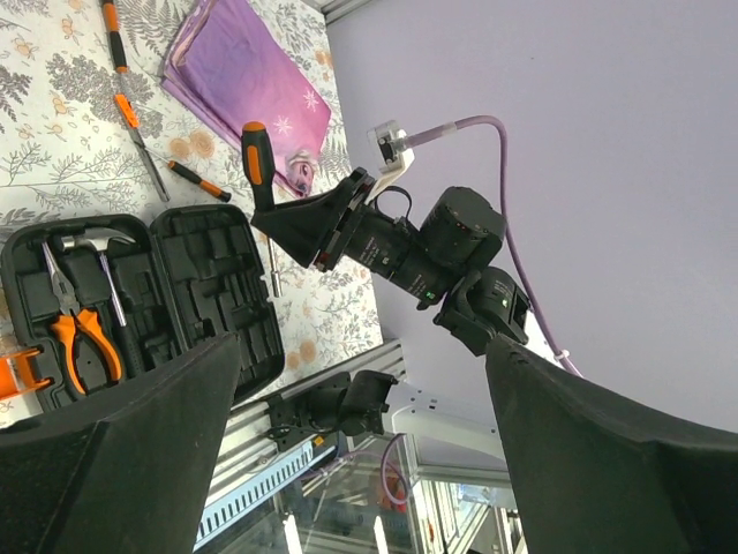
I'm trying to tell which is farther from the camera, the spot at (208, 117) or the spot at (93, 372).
My answer is the spot at (208, 117).
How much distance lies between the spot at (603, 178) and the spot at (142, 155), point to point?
About 708mm apart.
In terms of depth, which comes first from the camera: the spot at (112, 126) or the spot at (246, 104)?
Should be the spot at (112, 126).
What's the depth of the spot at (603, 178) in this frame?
The spot at (603, 178) sits about 757mm away.
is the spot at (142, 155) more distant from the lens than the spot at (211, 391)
yes
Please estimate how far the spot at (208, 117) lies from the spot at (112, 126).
About 141mm.
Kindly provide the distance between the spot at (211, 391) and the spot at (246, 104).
The distance is about 655mm.
